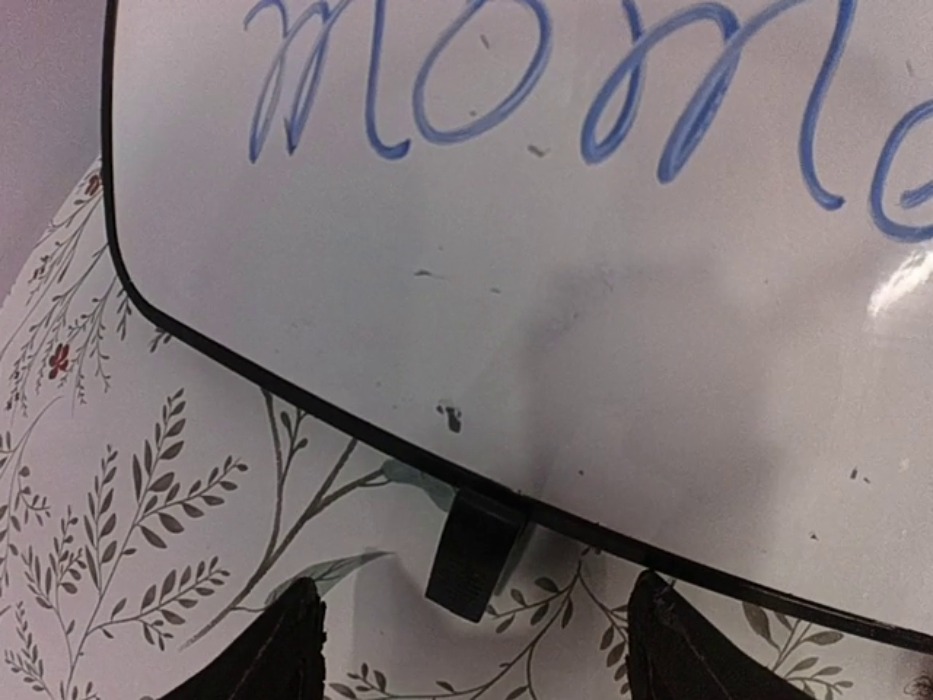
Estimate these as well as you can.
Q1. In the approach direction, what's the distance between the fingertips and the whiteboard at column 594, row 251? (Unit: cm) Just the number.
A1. 0.7

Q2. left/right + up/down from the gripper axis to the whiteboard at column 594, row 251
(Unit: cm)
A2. right: 1.7, up: 7.0

